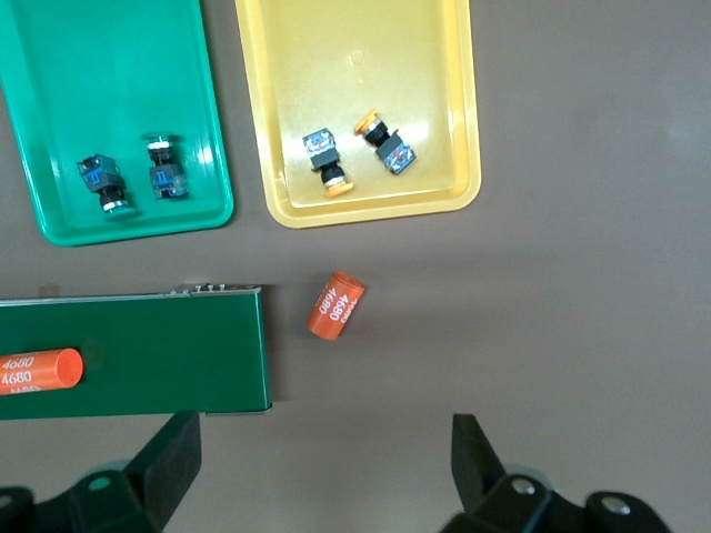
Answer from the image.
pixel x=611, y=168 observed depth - 54.2cm
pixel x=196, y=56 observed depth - 52.4cm
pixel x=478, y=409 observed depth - 60.1cm
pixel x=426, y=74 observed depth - 52.5cm
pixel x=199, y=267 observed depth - 57.3cm
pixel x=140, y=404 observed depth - 53.3cm
